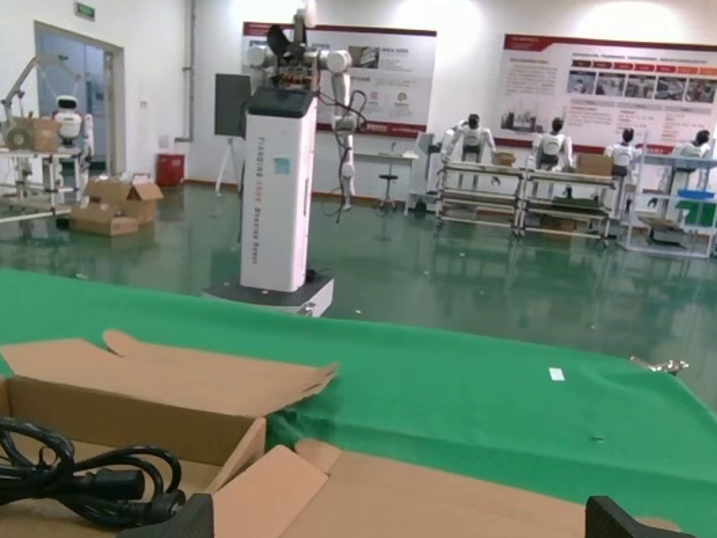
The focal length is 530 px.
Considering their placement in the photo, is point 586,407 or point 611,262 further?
point 611,262

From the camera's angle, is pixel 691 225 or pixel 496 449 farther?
pixel 691 225

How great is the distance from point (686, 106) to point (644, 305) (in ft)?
11.167

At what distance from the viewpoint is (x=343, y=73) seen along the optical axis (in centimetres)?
266.0

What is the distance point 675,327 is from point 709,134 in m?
3.466

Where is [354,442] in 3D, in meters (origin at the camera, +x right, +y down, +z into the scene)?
(-0.004, 0.167, 0.504)

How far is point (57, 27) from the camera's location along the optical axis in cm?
537.1

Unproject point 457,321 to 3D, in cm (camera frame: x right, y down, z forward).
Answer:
(60.6, 32.6, 325.2)

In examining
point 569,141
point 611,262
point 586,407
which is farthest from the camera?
point 569,141

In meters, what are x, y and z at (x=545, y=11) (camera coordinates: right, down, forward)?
(2.115, -2.912, 6.062)

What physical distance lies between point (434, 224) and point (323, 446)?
224.88 inches

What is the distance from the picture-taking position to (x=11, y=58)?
5029 mm

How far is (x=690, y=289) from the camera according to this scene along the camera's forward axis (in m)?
4.340

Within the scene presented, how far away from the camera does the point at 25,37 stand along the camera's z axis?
512.2 cm

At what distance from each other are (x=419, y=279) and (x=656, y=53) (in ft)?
13.808

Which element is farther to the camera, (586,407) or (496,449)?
(586,407)

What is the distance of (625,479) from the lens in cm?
47.6

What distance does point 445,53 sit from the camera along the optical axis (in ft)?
20.767

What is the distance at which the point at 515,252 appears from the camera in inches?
201.84

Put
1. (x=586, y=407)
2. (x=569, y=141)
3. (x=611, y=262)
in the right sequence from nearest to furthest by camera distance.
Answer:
(x=586, y=407)
(x=611, y=262)
(x=569, y=141)

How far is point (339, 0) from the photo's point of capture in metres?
6.390

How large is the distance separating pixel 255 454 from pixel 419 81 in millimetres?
6463

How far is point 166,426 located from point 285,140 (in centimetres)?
215.3
